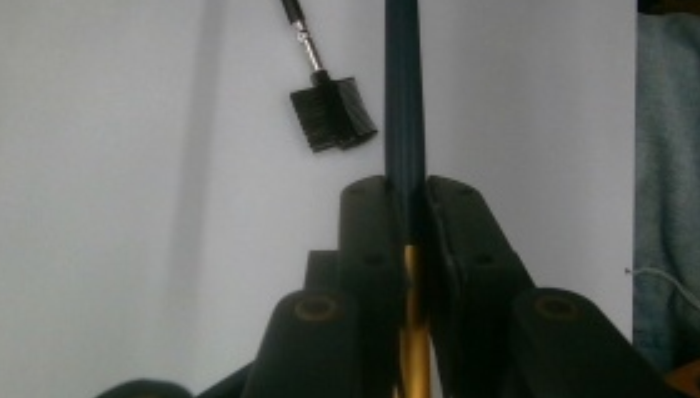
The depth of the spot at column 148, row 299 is 17.3 cm.
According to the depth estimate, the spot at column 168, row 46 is 18.9 cm from the camera.
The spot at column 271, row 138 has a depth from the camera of 18.9 cm.
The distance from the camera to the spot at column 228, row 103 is 18.9 cm.
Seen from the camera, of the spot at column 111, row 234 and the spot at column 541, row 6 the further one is the spot at column 541, row 6.
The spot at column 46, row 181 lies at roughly 17.5 cm from the camera.
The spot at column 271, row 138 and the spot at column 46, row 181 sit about 7.4 cm from each other.
